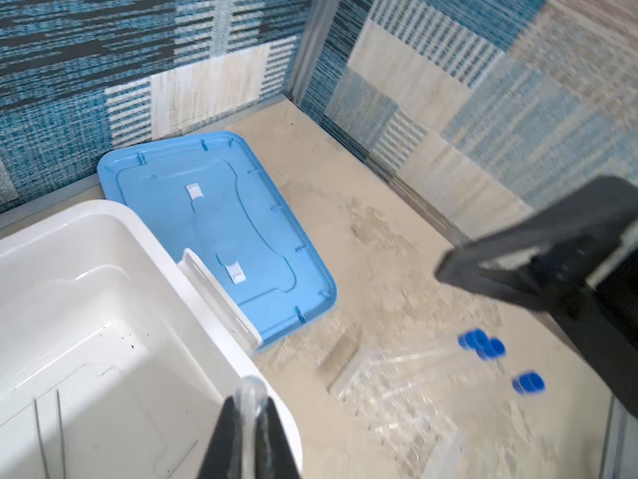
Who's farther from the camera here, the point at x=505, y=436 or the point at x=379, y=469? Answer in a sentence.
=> That's the point at x=505, y=436.
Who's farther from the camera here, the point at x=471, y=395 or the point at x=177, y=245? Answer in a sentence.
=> That's the point at x=471, y=395.
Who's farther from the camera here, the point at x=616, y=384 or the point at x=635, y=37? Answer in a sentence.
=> That's the point at x=635, y=37.
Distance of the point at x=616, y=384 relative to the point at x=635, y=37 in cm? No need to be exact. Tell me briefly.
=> Just about 46 cm.
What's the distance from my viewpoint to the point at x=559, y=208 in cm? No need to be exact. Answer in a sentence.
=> I'd say 16 cm.
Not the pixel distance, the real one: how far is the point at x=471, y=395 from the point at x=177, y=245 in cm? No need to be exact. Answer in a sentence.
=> I'd say 44 cm.
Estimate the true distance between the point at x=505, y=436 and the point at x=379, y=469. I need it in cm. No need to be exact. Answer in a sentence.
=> I'd say 19 cm.
